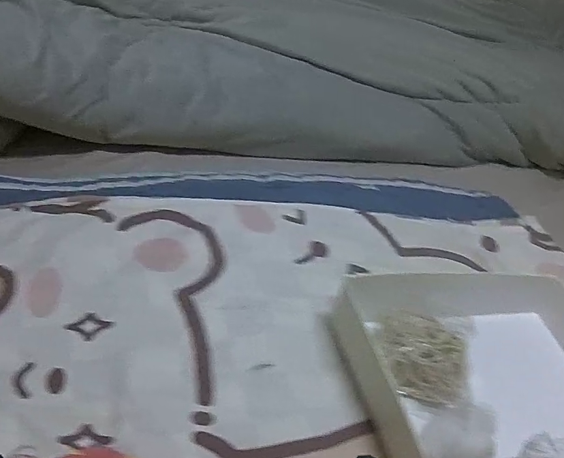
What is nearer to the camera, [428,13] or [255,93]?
[255,93]

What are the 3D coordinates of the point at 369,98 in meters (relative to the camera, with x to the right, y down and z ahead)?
(0.133, -0.194, 0.729)

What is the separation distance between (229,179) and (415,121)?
33.1 centimetres

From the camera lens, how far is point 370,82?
2.416ft

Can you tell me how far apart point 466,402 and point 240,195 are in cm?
30.1

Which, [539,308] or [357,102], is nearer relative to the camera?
[539,308]

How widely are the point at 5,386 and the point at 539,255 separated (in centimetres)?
60.4

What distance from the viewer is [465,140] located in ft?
2.63

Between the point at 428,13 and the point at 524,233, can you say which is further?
the point at 428,13

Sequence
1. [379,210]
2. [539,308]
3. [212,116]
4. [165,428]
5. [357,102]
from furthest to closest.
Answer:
[357,102]
[212,116]
[379,210]
[539,308]
[165,428]

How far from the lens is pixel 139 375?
1.128 ft

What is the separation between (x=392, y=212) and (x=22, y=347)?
0.43m

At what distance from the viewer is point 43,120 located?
0.57m

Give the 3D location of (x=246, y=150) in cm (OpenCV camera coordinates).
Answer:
(-4.4, -10.5, 67.9)

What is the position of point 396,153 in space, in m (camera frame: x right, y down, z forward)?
(0.172, -0.117, 0.747)

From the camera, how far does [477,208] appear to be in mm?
677

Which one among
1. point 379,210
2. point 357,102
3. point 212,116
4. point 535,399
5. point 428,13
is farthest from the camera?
point 428,13

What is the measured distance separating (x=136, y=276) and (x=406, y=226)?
12.21 inches

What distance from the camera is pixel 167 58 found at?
2.113 feet

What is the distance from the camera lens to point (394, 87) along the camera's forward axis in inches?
29.41

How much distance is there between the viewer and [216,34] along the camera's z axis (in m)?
0.70

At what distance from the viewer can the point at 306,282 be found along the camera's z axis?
0.46 metres

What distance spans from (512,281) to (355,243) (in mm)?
168
